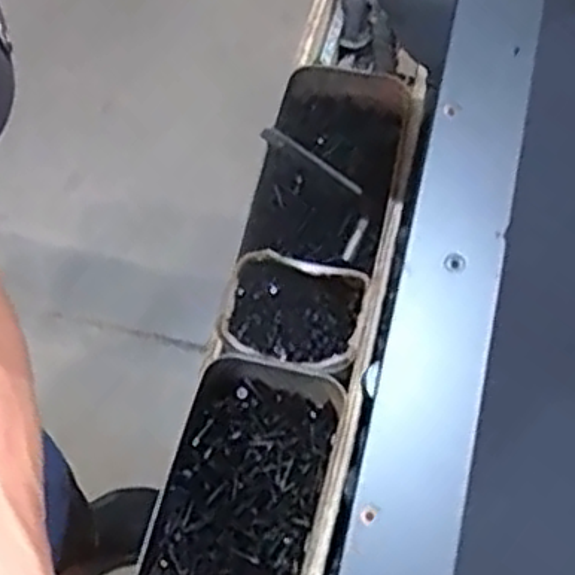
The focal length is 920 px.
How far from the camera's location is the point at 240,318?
82.9 centimetres

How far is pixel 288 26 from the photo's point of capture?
5.603ft

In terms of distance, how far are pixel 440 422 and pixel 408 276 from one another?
0.286 ft

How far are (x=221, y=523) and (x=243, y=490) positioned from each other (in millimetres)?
32

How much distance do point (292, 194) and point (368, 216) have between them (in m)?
0.08

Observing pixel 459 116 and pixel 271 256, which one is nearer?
pixel 459 116

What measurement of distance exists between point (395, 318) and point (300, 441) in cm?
31.5

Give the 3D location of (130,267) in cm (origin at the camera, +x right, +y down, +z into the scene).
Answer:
(-26.3, -3.4, 154.8)

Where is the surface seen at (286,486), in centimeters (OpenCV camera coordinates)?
(-0.1, 16.8, 78.4)

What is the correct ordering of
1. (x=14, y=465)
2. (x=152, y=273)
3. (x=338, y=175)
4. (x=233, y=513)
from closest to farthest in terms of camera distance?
(x=14, y=465) → (x=233, y=513) → (x=338, y=175) → (x=152, y=273)

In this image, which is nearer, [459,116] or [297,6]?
[459,116]

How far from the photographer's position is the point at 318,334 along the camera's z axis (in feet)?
2.70

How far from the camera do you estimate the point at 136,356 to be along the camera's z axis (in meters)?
1.49

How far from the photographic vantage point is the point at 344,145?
0.91 meters

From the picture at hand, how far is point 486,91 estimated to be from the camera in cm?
58.0

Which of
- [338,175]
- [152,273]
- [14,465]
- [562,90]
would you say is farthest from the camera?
[152,273]

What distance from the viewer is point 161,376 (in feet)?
4.83

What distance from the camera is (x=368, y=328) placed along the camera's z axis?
78.0cm

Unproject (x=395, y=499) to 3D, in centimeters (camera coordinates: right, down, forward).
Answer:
(5.5, 10.9, 47.4)

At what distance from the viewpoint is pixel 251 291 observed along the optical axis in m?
0.82

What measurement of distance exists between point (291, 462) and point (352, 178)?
27.7cm

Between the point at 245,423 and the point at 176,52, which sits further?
the point at 176,52

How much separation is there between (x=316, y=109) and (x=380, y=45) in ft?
0.55
